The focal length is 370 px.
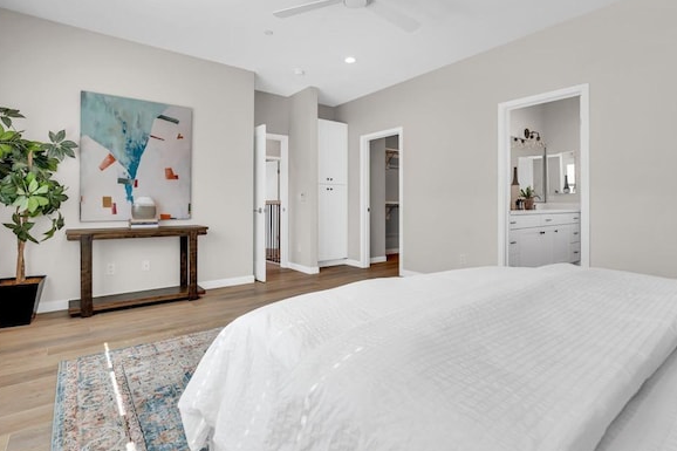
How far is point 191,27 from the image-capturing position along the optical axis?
338 centimetres

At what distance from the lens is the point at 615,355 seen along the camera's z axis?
29.8 inches

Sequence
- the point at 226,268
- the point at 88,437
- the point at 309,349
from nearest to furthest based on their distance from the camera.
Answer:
1. the point at 309,349
2. the point at 88,437
3. the point at 226,268

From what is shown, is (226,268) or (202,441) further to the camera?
(226,268)

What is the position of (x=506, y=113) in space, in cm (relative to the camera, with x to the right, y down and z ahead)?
(175, -117, 379)

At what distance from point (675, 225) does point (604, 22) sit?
175 centimetres

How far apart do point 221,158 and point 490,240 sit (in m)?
3.14

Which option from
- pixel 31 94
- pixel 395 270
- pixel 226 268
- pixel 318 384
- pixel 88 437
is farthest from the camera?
pixel 395 270

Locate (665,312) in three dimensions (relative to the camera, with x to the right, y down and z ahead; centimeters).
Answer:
(90, 24, 101)

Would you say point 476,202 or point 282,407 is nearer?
point 282,407

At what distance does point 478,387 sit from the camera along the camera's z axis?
2.14ft

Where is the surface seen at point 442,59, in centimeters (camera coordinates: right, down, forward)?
(117, -187, 409)

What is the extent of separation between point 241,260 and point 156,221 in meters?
1.11

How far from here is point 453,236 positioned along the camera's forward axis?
4.27 metres

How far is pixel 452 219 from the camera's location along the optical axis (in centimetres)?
428

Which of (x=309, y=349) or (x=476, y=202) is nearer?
(x=309, y=349)

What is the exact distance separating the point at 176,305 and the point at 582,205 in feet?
12.6

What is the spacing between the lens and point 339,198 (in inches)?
227

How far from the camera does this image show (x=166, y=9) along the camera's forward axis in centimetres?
308

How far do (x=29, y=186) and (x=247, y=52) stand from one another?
2.37 metres

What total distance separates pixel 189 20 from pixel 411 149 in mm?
2855

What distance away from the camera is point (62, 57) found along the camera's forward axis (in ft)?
11.0

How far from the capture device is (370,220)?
6.20 metres
